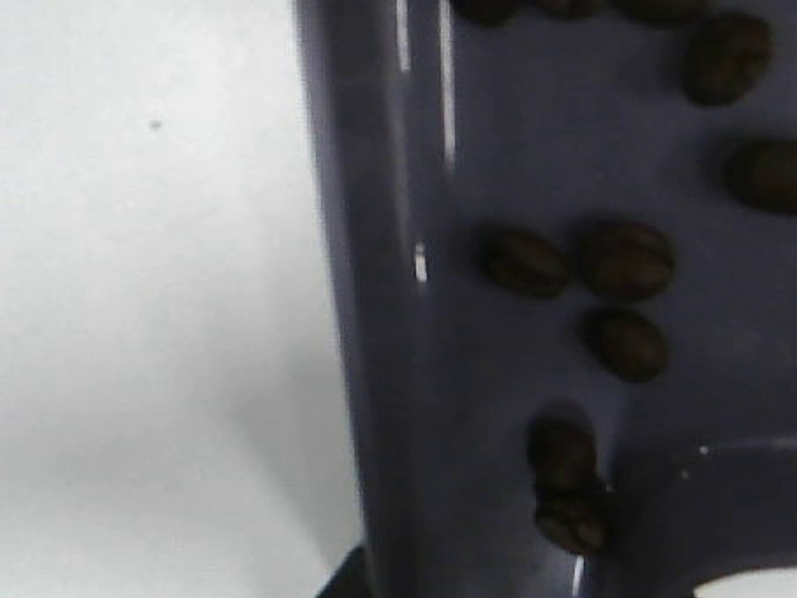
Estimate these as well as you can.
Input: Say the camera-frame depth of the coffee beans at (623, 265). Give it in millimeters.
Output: 95
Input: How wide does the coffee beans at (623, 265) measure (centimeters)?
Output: 1.1
